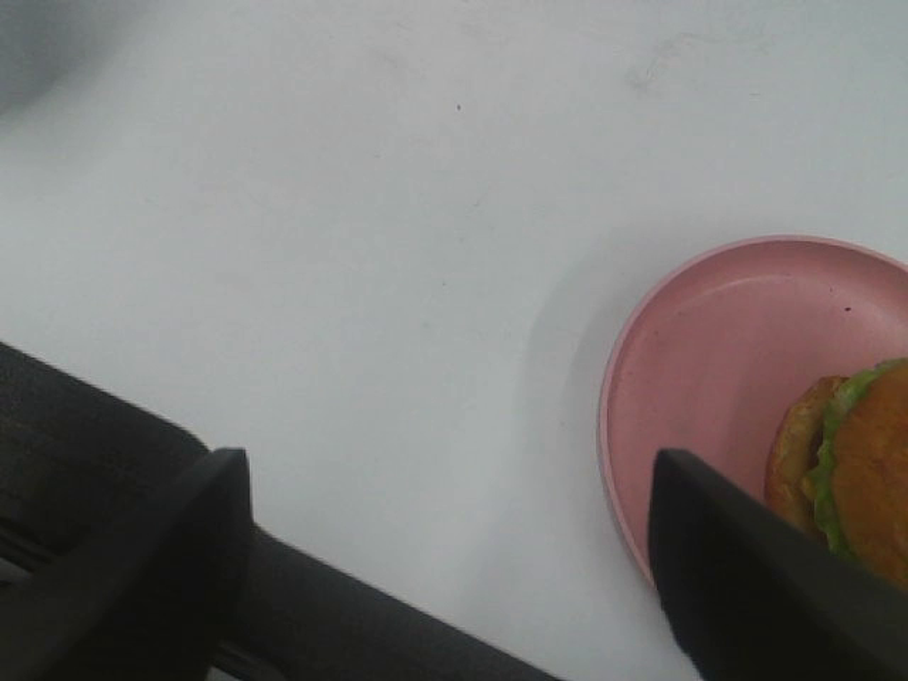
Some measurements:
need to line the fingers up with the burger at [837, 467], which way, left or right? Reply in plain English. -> That's right.
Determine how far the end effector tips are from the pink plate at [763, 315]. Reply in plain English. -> The fingertips are 28.0 cm from the pink plate at [763, 315].
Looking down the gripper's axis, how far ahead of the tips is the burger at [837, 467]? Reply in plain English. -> Approx. 12.7 cm.
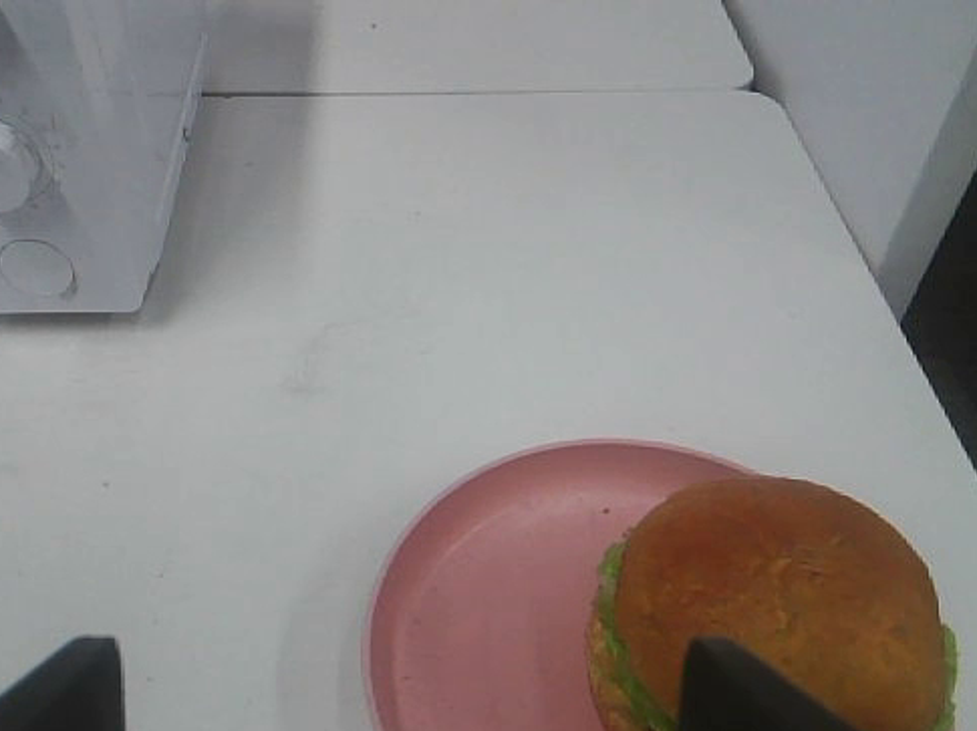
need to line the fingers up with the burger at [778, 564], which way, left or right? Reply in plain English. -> That's right.
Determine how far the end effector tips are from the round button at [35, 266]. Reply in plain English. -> The fingertips are 43.5 cm from the round button at [35, 266].
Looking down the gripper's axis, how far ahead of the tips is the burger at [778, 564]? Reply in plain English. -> Approx. 16.6 cm.
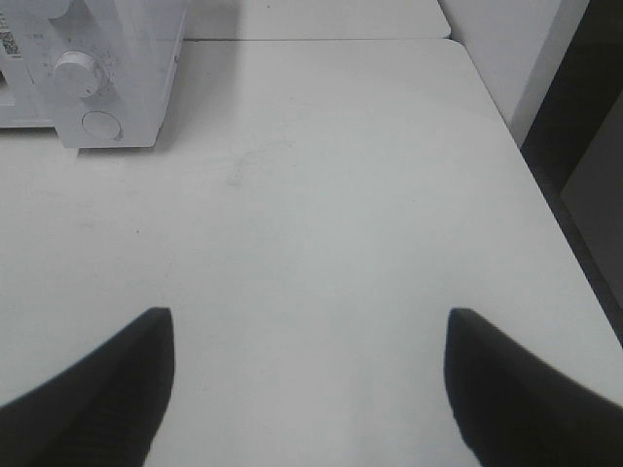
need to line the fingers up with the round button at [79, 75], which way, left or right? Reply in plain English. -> That's left.
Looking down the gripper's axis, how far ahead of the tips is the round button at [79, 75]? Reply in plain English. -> Approx. 34.3 cm.
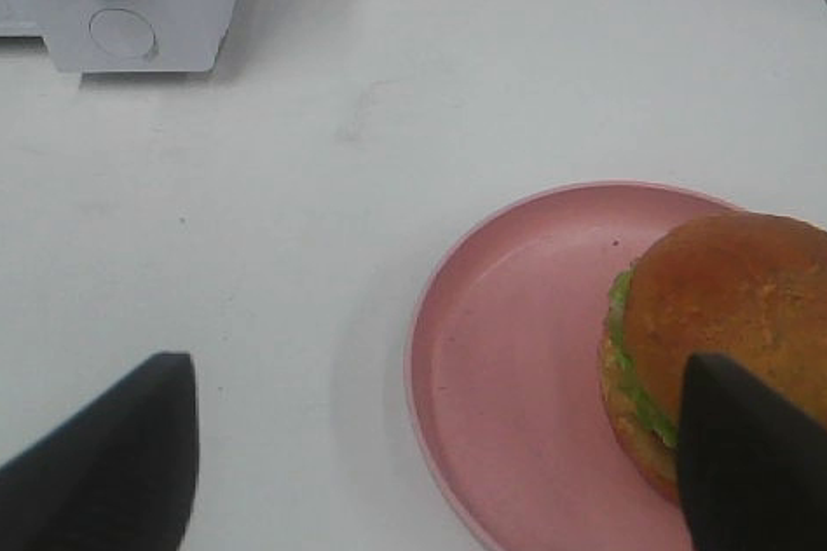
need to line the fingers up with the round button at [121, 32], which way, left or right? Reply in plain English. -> That's left.
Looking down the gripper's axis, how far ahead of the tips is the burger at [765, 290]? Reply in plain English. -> Approx. 16.6 cm.
